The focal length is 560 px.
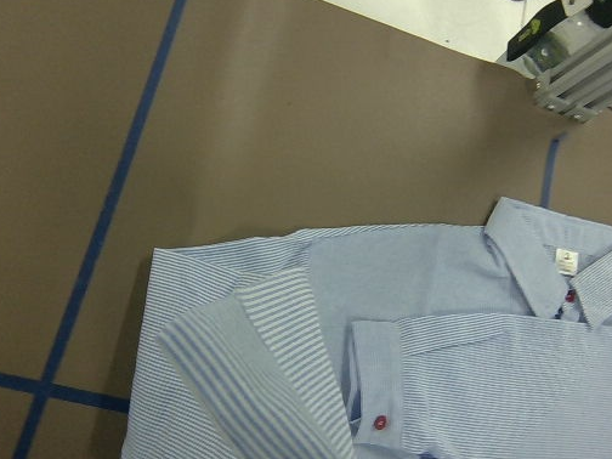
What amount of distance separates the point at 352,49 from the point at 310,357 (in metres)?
0.426

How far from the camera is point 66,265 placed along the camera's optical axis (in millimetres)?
435

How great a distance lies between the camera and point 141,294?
446 millimetres

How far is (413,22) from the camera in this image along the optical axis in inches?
27.77

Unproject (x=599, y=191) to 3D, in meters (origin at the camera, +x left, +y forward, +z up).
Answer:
(-0.308, 0.591, 0.040)

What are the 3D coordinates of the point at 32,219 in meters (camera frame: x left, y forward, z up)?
(0.210, 0.436, 0.008)

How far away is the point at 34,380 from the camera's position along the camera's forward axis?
0.412 meters

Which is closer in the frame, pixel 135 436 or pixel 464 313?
pixel 135 436

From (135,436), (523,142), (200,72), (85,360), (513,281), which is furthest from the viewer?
(523,142)

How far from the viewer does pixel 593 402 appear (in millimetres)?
528

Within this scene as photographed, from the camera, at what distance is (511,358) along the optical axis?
1.690 feet

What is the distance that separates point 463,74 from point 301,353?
0.468m

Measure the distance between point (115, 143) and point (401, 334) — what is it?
0.954 ft

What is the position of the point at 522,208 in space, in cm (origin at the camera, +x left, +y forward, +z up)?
(-21.5, 55.7, 2.1)

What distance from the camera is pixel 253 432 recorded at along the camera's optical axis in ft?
0.559

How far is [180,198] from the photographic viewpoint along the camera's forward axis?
18.55 inches

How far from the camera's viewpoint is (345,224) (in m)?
0.506

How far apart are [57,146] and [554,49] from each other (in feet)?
1.555

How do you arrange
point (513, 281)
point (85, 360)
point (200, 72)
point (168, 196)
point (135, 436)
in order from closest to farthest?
point (135, 436)
point (85, 360)
point (168, 196)
point (200, 72)
point (513, 281)

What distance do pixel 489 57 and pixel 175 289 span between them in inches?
20.14

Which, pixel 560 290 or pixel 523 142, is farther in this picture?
pixel 523 142

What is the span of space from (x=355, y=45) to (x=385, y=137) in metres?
0.096
